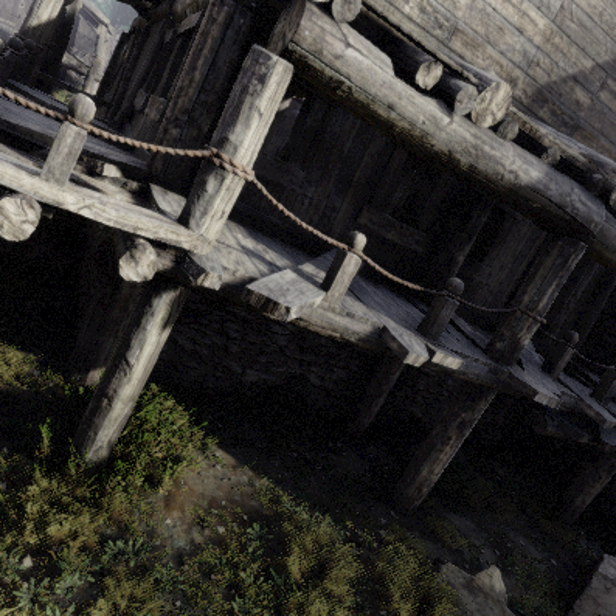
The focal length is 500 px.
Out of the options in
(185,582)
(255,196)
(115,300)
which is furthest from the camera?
(255,196)

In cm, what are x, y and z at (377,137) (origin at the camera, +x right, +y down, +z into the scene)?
(95, -243, 752)

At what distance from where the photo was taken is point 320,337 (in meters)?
8.27

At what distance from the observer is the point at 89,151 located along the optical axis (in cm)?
565

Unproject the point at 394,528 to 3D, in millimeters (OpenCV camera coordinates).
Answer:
(1142, 2996, 6693)

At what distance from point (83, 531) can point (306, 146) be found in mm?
5472

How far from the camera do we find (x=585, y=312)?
36.1 ft

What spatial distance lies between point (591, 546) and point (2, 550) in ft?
33.2

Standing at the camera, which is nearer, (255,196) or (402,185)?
(255,196)

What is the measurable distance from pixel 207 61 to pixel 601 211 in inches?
198

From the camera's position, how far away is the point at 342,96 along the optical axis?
15.8 feet

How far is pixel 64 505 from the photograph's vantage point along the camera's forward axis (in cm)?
452

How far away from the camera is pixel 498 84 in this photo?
17.7ft

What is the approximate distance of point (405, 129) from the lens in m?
5.18

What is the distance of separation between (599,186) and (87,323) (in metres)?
6.67

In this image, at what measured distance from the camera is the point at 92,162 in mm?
5575

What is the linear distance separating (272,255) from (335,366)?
323cm

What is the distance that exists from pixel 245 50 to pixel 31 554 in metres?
6.07

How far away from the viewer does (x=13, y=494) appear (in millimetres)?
4468

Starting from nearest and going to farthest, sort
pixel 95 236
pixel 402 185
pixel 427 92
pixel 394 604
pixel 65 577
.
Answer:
pixel 65 577 < pixel 394 604 < pixel 427 92 < pixel 95 236 < pixel 402 185

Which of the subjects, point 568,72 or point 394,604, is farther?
point 568,72

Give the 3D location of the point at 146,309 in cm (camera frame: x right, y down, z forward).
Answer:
(-154, 2, 454)
